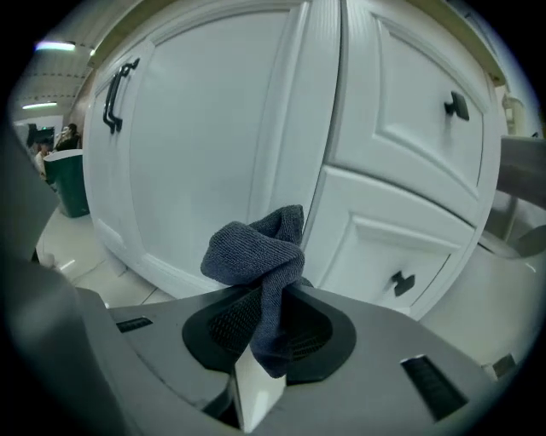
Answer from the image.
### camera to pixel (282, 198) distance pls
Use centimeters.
Its depth is about 9.9 cm.

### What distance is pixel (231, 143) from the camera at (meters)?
About 0.090 m from the camera.

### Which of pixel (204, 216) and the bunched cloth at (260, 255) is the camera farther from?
Pixel (204, 216) is the more distant one.

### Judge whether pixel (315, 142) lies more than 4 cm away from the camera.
Yep.

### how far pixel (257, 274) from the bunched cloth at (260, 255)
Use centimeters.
Looks like 1.4 cm.

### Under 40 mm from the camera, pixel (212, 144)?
Nope.

